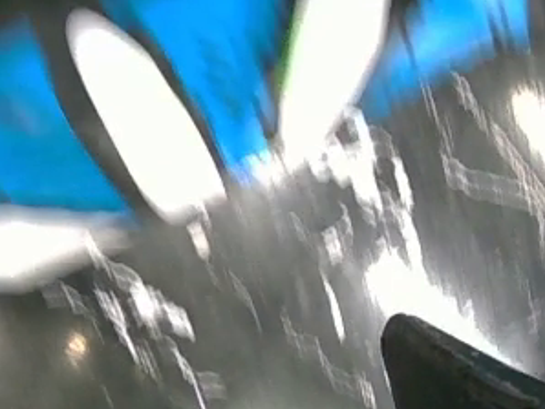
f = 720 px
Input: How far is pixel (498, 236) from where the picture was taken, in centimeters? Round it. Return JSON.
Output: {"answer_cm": 33}
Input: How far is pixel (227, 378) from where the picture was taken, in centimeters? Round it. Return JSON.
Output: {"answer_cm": 29}
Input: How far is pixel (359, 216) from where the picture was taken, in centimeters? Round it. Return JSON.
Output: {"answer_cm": 29}
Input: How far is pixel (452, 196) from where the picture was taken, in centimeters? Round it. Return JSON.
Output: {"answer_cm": 31}
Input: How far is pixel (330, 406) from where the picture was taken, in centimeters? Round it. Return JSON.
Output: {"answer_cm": 31}
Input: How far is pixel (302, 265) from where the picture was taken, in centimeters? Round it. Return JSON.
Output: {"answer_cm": 29}
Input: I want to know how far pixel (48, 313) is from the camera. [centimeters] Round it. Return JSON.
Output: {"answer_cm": 24}
